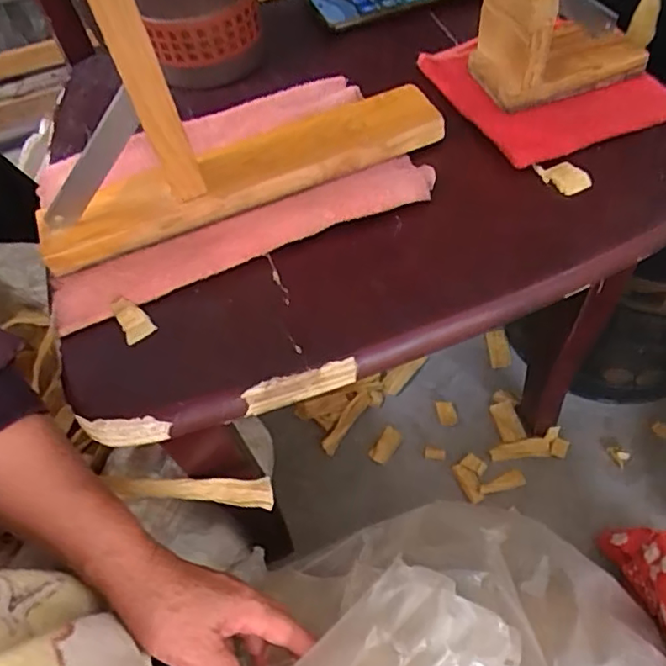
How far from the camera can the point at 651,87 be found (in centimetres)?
41.1

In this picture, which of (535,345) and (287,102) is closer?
(287,102)

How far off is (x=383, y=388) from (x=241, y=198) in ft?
1.512

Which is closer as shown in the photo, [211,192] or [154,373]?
[154,373]

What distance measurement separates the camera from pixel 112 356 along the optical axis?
0.334 meters

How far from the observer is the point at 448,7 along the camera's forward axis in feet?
1.627

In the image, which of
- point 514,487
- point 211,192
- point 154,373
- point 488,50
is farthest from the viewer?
point 514,487

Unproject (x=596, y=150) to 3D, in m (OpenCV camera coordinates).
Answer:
(0.176, -0.121, 0.383)

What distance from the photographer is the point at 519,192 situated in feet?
1.232

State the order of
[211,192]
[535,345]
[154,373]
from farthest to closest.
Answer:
[535,345], [211,192], [154,373]

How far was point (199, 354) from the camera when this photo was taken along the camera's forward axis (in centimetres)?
32.6

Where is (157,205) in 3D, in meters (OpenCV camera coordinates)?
(-0.107, -0.078, 0.366)

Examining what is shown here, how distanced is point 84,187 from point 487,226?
9.48 inches

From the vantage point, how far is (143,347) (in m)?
0.335

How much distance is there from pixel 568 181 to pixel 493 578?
29.3 cm

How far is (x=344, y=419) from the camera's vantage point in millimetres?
765

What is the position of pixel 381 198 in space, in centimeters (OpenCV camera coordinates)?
(3.0, -8.3, 36.0)

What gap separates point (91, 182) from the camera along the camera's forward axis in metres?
0.348

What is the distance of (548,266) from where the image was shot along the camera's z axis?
0.332 metres

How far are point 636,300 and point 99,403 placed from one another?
483 millimetres

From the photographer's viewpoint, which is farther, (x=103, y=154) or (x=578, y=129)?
(x=578, y=129)

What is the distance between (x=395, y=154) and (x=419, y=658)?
31.3 cm

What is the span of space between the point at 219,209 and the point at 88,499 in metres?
0.192
